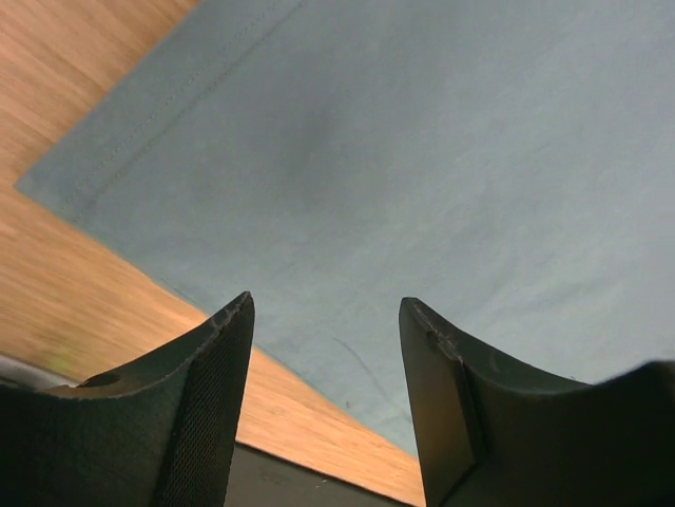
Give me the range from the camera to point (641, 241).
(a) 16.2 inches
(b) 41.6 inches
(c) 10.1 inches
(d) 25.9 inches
c

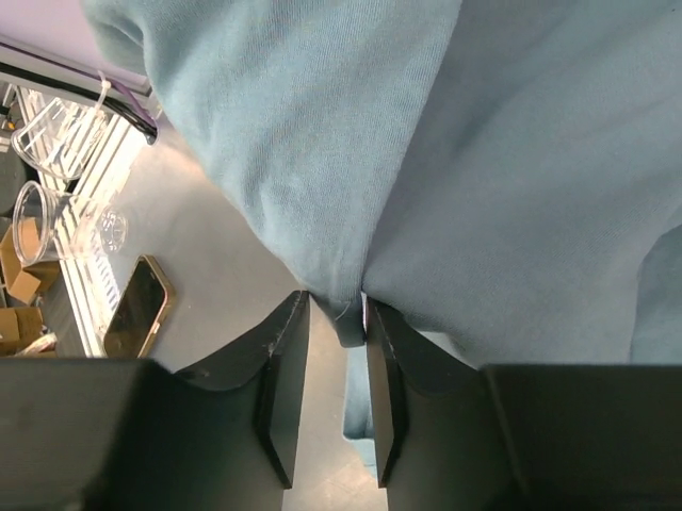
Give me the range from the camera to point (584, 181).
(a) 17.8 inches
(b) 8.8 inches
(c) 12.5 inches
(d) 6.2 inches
d

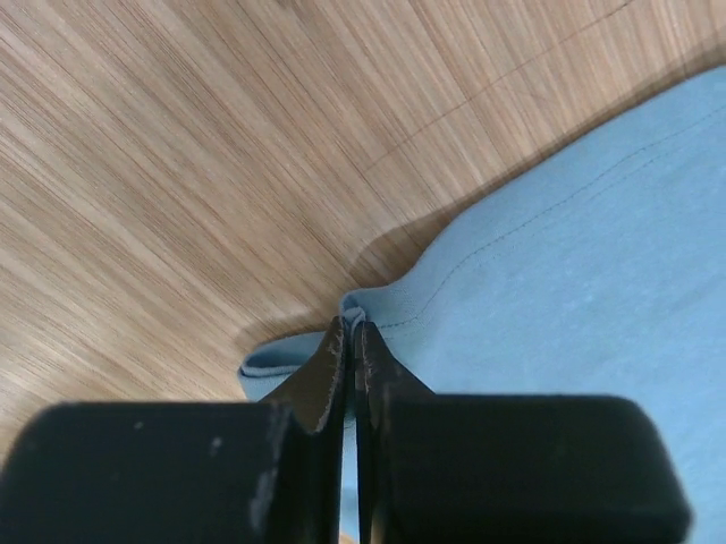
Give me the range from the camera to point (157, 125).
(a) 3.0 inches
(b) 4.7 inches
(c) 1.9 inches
b

